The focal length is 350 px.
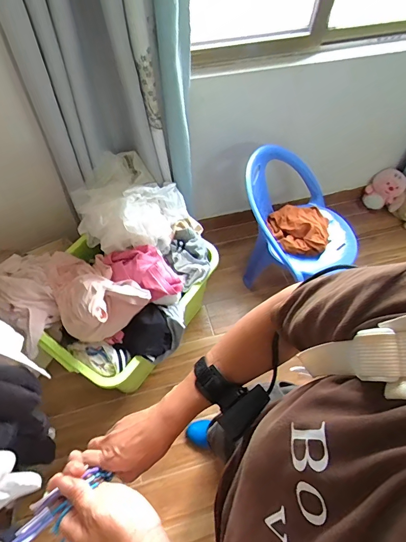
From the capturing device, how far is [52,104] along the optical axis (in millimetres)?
921

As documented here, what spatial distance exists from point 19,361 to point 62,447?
805mm

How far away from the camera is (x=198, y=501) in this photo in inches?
47.63

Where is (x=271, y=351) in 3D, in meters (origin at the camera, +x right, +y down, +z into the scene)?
(0.085, 0.099, 0.437)

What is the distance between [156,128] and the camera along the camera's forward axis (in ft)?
3.420

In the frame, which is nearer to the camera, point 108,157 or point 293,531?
point 293,531

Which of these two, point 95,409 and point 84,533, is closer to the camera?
point 84,533

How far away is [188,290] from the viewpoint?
3.915ft

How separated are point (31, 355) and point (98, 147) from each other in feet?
2.280

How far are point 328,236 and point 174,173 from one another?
26.76 inches

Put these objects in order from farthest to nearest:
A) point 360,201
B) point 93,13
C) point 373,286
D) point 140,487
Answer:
point 360,201 > point 140,487 > point 93,13 > point 373,286

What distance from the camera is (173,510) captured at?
119.8 cm

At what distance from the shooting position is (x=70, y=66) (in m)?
0.865

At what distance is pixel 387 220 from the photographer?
202.7 centimetres

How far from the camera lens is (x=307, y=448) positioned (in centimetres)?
24.2

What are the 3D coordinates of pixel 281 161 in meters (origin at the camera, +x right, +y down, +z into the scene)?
(0.317, -0.444, 1.434)

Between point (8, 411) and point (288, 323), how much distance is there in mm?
515

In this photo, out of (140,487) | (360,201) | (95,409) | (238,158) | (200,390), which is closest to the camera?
(200,390)

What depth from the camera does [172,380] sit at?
144.6 centimetres

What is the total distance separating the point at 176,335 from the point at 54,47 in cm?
81.0

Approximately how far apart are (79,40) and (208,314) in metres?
1.103

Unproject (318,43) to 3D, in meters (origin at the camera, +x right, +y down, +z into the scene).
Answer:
(0.404, -0.796, 1.239)

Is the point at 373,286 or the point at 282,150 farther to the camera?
the point at 282,150
